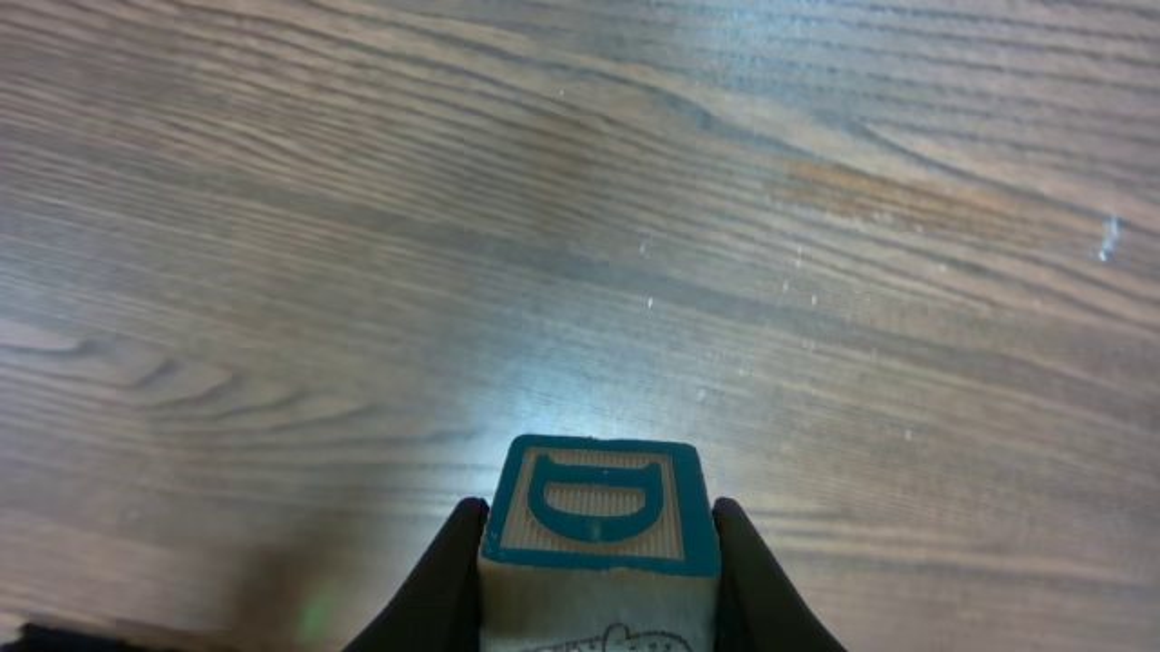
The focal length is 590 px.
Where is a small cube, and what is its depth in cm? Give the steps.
Position in the image: (599, 549)
Edges: (481, 543), (716, 543)
Apparent size = 716 - 481 = 235 px
Actual size ≈ 3.1 cm
Depth = focal length * actual size / apparent size = 590 * 3.1 / 235 = 7.8 cm
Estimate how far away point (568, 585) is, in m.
0.074
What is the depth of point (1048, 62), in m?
0.196
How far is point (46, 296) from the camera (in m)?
0.260
